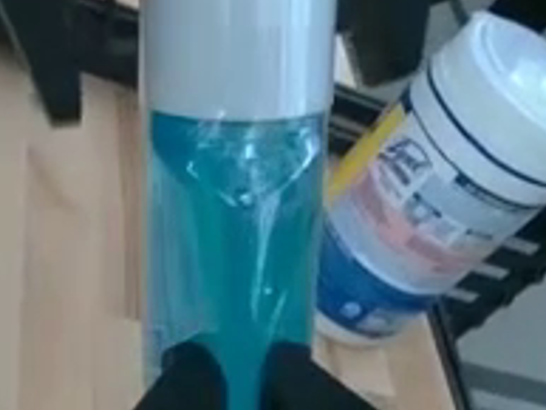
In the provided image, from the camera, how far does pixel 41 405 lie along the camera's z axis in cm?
47.6

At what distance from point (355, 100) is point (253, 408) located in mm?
746

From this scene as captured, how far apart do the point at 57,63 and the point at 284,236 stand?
0.03 metres

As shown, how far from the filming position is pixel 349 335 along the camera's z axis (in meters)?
0.63

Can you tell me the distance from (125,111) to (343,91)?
0.774 feet

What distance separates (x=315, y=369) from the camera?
0.321 ft

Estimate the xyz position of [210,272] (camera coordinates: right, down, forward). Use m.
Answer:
(-0.008, 0.008, 0.108)

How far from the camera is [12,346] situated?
1.605 ft

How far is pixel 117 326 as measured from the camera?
1.771 feet

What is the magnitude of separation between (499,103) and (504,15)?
7.97 inches

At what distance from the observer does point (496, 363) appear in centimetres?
230.0

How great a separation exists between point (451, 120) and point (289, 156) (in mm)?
438

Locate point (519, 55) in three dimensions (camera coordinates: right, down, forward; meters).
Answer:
(0.139, -0.086, 0.549)

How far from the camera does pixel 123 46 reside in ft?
2.23

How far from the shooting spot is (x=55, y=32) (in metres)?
0.11

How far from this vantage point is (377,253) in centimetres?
58.2

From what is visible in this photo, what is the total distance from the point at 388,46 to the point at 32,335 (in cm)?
42.4

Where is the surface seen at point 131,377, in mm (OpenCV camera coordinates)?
(-82, 100, 522)
